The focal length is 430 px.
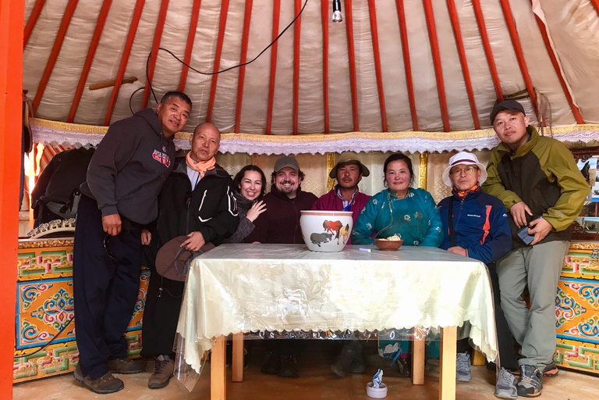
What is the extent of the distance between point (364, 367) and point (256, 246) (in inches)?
43.0

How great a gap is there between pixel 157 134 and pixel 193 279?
4.08ft

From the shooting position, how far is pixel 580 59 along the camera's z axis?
8.73 ft

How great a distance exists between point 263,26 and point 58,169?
5.90ft

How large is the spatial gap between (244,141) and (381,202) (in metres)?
1.31

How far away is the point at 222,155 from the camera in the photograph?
358 cm

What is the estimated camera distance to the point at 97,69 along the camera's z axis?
9.79 feet

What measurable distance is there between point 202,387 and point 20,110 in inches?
64.8

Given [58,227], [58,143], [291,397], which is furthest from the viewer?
[58,143]

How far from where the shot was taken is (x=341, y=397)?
2.11m

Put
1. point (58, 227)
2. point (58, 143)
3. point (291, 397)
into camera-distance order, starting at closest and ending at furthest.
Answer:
point (291, 397)
point (58, 227)
point (58, 143)

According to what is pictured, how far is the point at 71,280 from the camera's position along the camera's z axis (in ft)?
8.17

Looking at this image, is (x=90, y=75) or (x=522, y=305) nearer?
(x=522, y=305)

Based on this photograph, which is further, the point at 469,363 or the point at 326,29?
the point at 326,29

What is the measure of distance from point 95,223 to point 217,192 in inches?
26.7

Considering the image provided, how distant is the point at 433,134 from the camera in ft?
11.0

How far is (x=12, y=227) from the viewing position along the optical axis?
125 cm

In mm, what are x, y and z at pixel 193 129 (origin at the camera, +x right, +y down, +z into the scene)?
(-854, -566, 3436)

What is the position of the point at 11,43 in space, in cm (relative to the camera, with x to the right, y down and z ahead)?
(-83, -45, 124)

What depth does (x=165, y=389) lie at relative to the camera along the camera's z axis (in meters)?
2.26

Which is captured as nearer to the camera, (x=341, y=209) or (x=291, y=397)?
(x=291, y=397)

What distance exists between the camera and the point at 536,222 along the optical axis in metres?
2.45

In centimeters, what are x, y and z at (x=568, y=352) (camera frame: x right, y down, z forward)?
(165, 93, 262)
